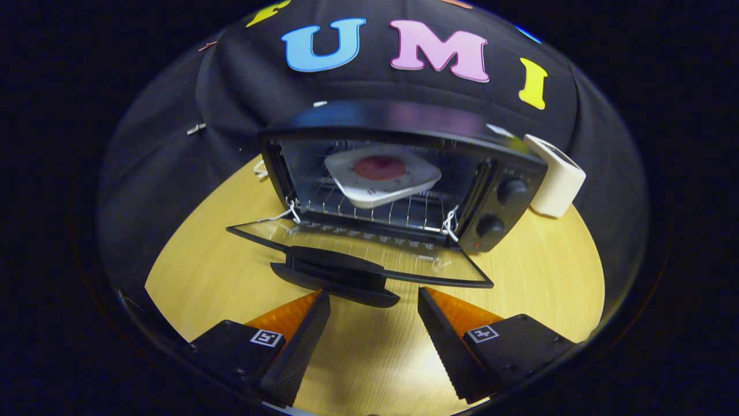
The distance between the lens and the black toaster oven @ (404,124) is 0.162 m.
The surface at (301,85) lies at roughly 0.520 m from the camera.
Of the surface at (466,234) and the surface at (508,114), the more distant from the viewpoint is the surface at (508,114).
The range from the camera to the surface at (353,302) is 0.207 m.
Of the surface at (247,305) and the surface at (320,96), the shallower in depth is the surface at (247,305).
The z-distance from the camera to the surface at (346,243) is 0.272 m.
